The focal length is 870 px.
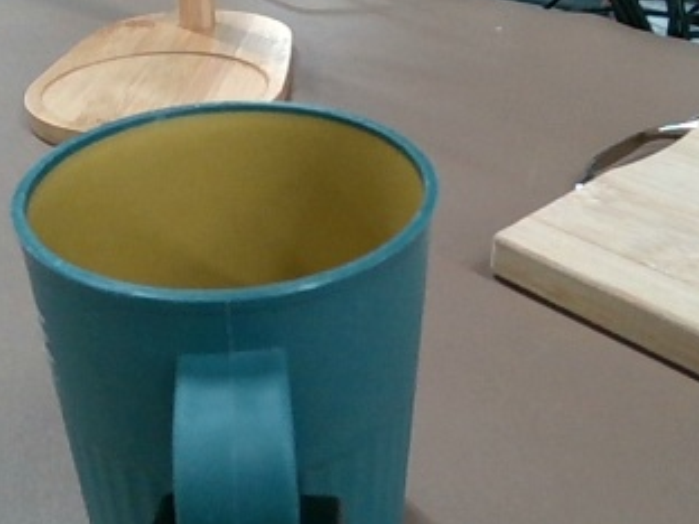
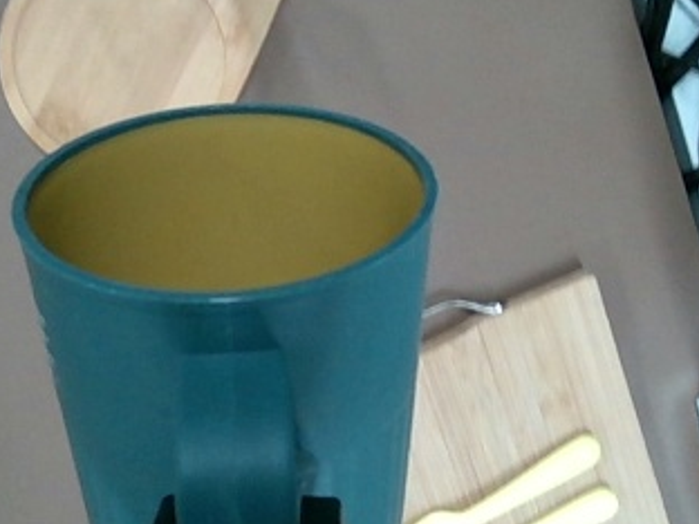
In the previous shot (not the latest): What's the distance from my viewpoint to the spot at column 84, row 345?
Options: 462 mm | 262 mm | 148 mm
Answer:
148 mm
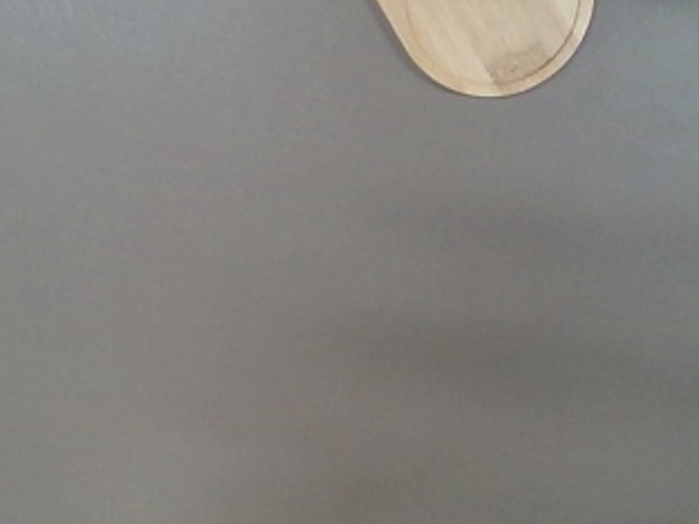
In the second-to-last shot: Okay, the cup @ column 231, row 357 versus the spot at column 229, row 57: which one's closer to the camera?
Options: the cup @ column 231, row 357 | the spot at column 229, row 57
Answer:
the cup @ column 231, row 357
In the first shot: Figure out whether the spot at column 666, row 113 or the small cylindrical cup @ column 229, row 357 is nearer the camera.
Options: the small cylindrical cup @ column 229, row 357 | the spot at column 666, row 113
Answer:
the small cylindrical cup @ column 229, row 357
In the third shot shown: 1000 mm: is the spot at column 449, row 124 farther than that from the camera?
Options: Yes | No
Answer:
No
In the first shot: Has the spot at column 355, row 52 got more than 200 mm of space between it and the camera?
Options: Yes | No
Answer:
Yes
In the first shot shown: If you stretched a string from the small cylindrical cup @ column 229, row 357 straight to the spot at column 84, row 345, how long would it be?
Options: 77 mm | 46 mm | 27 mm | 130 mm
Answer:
27 mm
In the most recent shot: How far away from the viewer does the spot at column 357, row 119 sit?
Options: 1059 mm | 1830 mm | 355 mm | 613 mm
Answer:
613 mm
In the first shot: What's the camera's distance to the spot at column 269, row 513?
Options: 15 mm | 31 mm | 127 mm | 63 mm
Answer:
127 mm
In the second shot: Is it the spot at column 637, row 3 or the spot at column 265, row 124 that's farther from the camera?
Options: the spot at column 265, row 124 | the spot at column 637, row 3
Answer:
the spot at column 637, row 3
